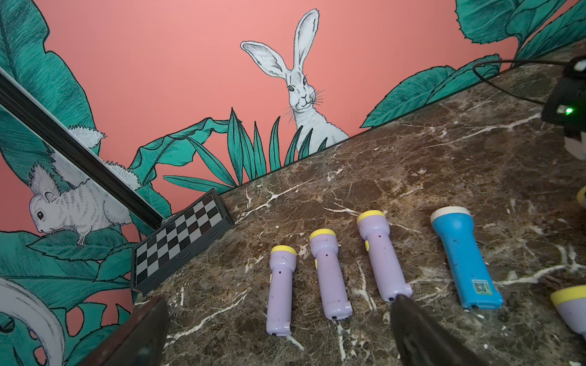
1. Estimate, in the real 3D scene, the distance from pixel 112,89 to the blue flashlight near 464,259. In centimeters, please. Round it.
Roughly 68 centimeters in a straight line.
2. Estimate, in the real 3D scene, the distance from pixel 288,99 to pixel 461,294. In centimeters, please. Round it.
Roughly 45 centimeters in a straight line.
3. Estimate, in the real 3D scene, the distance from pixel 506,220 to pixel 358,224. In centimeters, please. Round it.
Roughly 20 centimeters in a straight line.
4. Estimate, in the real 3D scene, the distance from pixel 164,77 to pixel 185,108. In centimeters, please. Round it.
Roughly 7 centimeters in a straight line.
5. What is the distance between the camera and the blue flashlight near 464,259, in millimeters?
303 millimeters.
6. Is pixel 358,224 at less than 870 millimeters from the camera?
Yes
